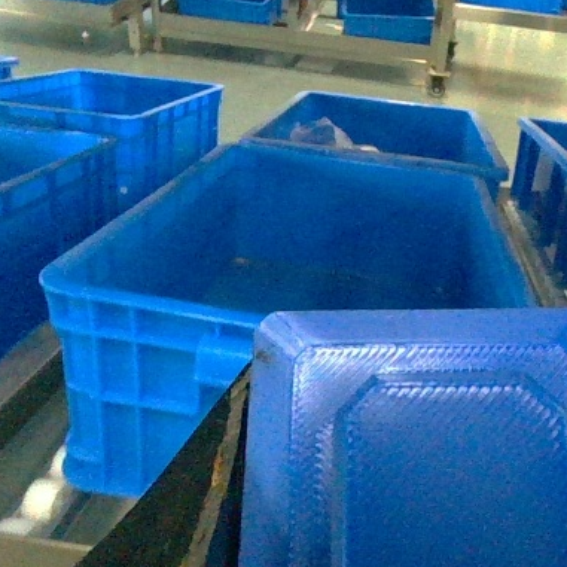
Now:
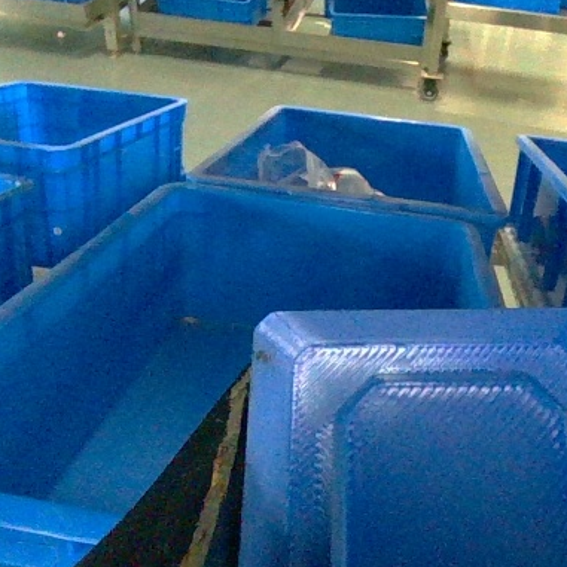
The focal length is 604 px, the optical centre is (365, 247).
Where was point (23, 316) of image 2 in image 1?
[143, 218]
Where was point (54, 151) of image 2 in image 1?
[124, 119]
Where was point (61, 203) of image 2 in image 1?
[127, 165]
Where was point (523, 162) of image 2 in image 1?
[523, 140]
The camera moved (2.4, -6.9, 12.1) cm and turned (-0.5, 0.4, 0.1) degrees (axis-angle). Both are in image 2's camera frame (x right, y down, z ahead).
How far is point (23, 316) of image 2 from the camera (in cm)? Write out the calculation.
In image 1: (143, 218)
Lens distortion: small
With the camera's turn undone = (143, 218) rotated by (0.5, -0.4, -0.1) degrees = (138, 213)
Disparity in x = 138 - 23 = 115 px
Pixels from centre = 138 - 365 = -227 px
Depth = (focal length × move right - pixels from centre × move ahead) / disparity = (604 × 2.4 - (-227) × 12.1) / 115 = (1449.6 - (-2746.7)) / 115 = 4196.3 / 115 = 36.5 cm
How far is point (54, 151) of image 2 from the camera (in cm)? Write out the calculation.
In image 1: (124, 119)
Lens distortion: small
With the camera's turn undone = (124, 119) rotated by (0.5, -0.4, -0.1) degrees = (118, 114)
Disparity in x = 118 - 54 = 64 px
Pixels from centre = 118 - 365 = -247 px
Depth = (focal length × move right - pixels from centre × move ahead) / disparity = (604 × 2.4 - (-247) × 12.1) / 64 = (1449.6 - (-2988.7)) / 64 = 4438.3 / 64 = 69.3 cm
